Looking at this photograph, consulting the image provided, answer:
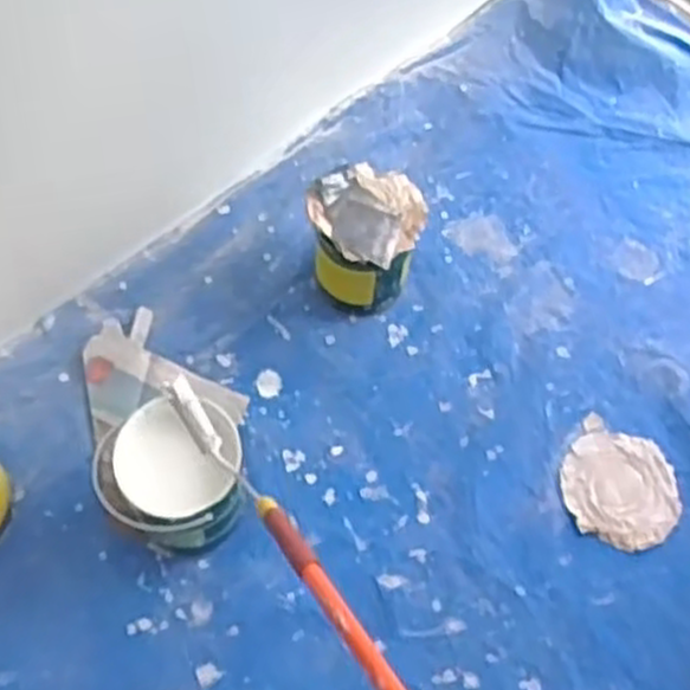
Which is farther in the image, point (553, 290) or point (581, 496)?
point (553, 290)

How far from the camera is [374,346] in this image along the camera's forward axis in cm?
159.8

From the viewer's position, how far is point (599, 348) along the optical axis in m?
1.621

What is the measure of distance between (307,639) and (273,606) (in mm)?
65

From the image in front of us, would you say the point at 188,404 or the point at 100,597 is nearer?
the point at 188,404

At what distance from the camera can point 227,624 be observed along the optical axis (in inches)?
54.90

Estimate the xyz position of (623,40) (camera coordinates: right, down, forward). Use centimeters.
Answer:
(56.9, -62.0, 186.4)

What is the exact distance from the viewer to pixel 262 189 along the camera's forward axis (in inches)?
67.25

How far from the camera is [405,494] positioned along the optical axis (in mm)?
1499

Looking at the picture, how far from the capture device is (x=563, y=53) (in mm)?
1875

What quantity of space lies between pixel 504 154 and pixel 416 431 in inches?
23.03

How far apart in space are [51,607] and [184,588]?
18.3cm

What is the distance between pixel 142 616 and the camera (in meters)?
1.390

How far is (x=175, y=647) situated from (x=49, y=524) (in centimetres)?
26.0

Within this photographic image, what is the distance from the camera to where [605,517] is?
4.853 feet

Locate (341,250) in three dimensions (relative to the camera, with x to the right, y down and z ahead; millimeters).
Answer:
(-5, -144, 1419)

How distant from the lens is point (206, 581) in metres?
1.416

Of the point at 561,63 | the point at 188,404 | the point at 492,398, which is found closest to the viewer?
the point at 188,404

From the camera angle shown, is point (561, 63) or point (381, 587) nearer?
point (381, 587)

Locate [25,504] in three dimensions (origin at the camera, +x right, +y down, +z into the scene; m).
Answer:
(-0.474, 0.233, 1.451)

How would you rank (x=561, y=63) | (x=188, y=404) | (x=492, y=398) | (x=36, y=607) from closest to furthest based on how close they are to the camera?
1. (x=188, y=404)
2. (x=36, y=607)
3. (x=492, y=398)
4. (x=561, y=63)

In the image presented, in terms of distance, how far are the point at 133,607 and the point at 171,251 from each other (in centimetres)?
59.0

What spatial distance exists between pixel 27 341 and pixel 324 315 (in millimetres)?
489
